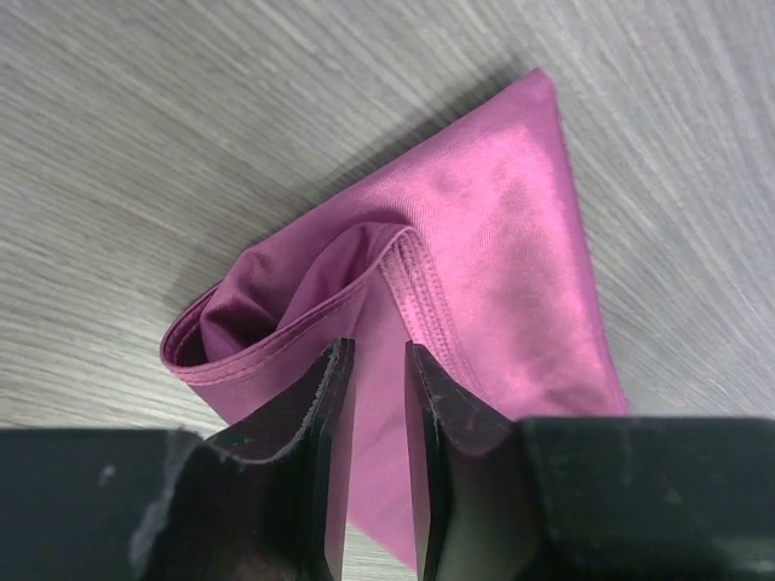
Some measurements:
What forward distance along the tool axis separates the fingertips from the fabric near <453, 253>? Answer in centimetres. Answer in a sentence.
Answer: In the pointing direction, the distance still to close between the jaws and the fabric near <453, 253> is 4.8 cm.
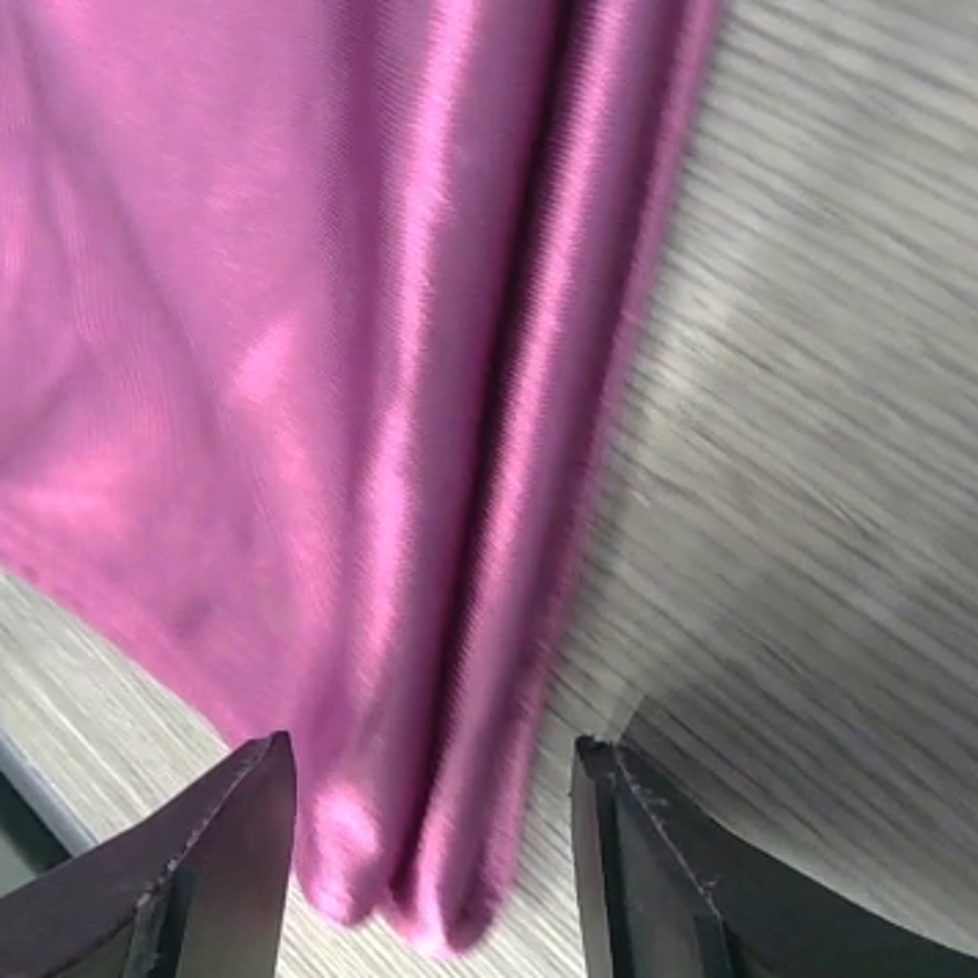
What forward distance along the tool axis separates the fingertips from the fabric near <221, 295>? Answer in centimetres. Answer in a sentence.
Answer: In the pointing direction, the distance still to close between the jaws and the fabric near <221, 295> is 7.2 cm.
